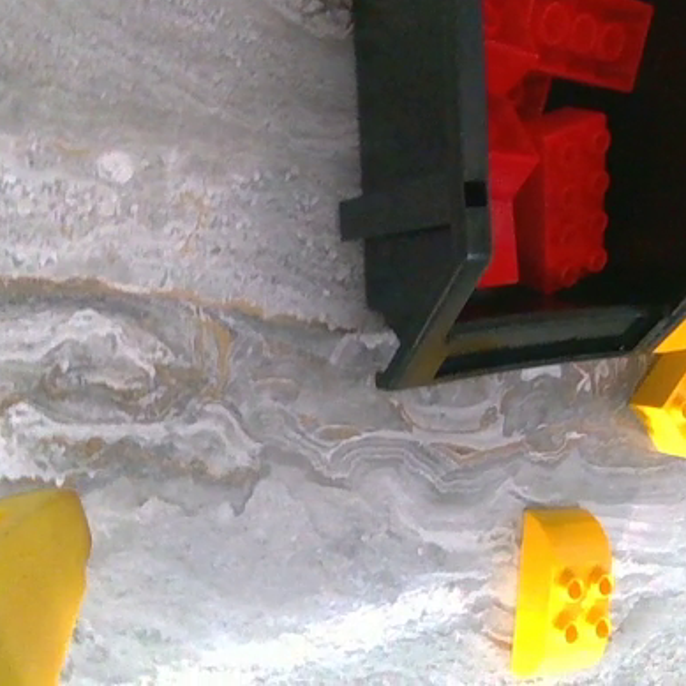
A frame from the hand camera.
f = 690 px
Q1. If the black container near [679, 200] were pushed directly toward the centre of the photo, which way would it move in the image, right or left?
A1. Left.

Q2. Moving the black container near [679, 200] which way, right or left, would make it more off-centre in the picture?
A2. Right.

